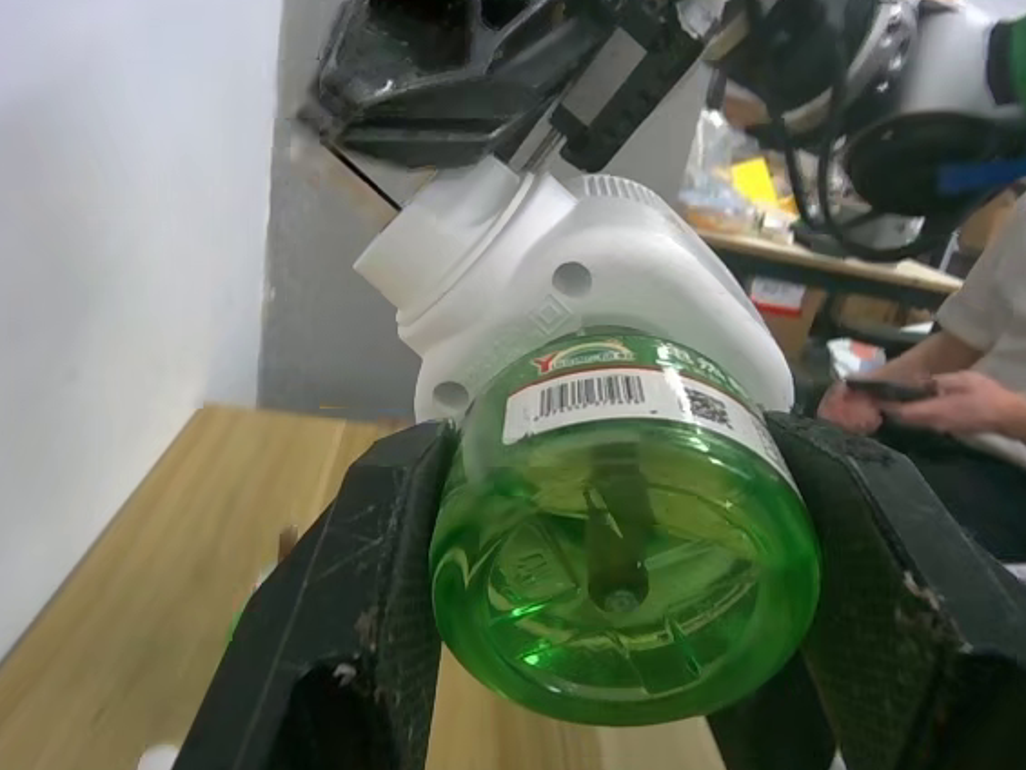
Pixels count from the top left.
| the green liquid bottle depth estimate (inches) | 3 |
